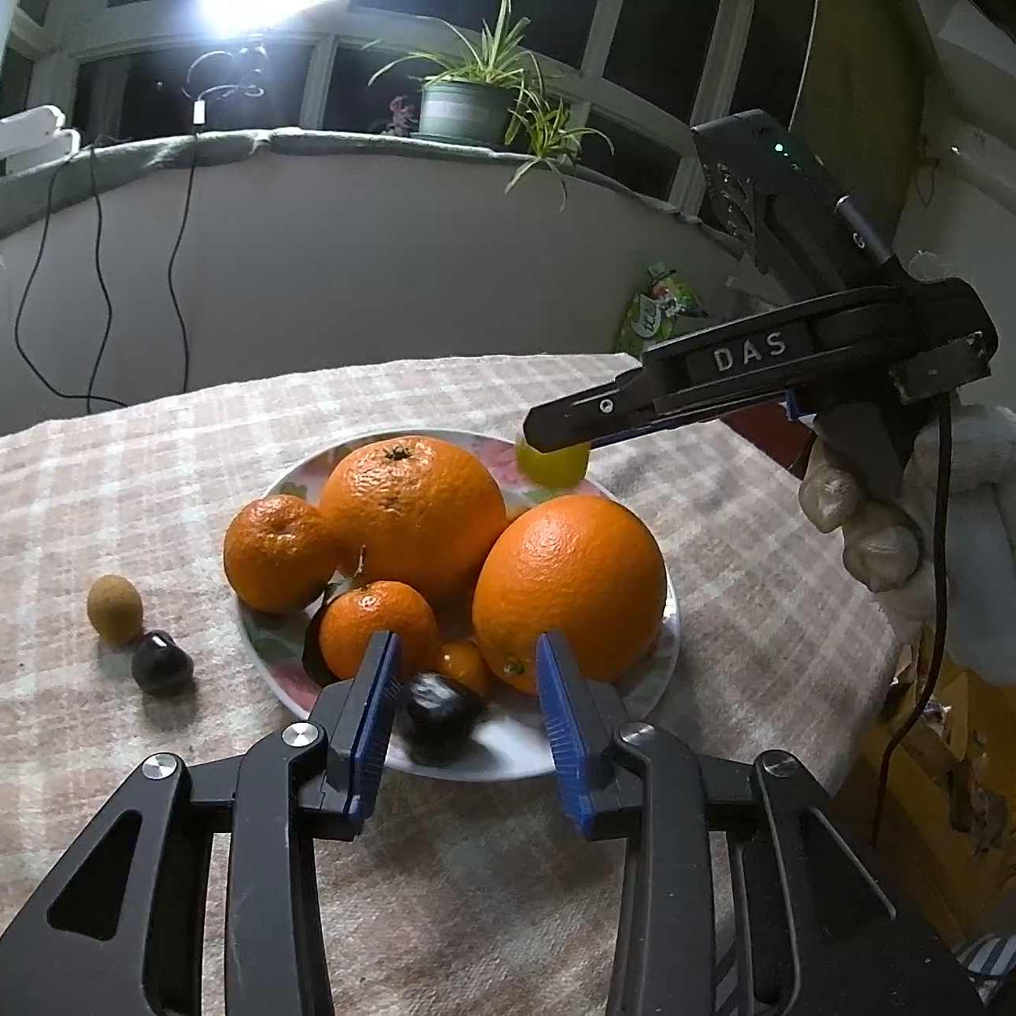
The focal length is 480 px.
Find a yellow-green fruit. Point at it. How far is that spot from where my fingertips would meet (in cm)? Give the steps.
Where the fingertips would meet: pixel (469, 645), depth ≈ 13.1 cm
Yellow-green fruit: pixel (552, 466), depth ≈ 19.0 cm
Forward = object depth − fingertip depth = 19.0 − 13.1 = 5.9 cm
Right of the fingertips ≈ 3.3 cm
Down from the fingertips ≈ -5.6 cm
Distance = √(forward² + right² + down²) = √(5.9² + 3.3² + (-5.6)²) = 8.8 cm
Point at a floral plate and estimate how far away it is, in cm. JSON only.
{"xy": [279, 649], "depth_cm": 14.3}
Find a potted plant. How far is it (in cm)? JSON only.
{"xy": [467, 109], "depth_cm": 50.3}
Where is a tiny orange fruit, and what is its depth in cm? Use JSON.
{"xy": [467, 661], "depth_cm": 15.4}
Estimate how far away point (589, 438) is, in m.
0.17
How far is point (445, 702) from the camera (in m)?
0.13
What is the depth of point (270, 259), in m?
0.49
